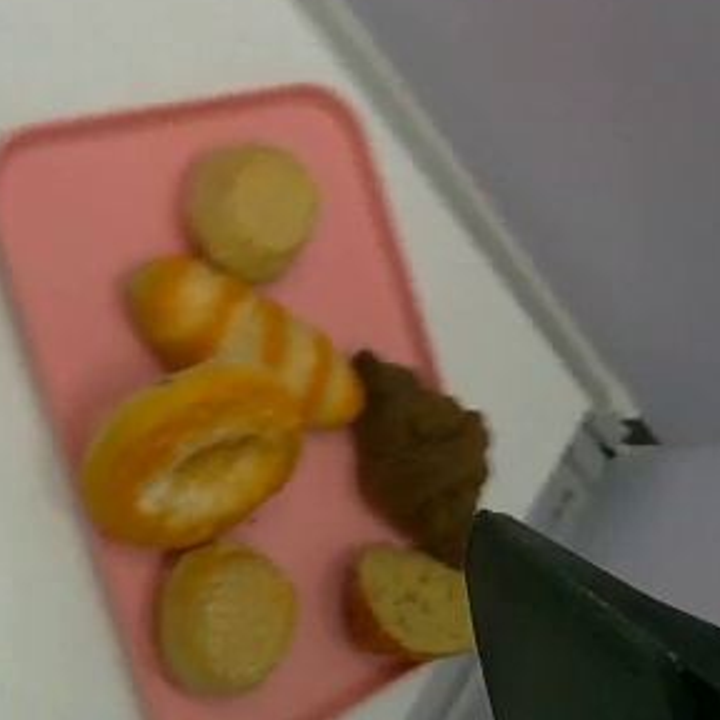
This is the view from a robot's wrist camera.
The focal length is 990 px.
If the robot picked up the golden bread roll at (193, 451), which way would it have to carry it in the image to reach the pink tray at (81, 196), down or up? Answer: Up
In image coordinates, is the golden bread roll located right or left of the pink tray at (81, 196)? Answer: Right
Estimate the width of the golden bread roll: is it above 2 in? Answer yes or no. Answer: Yes
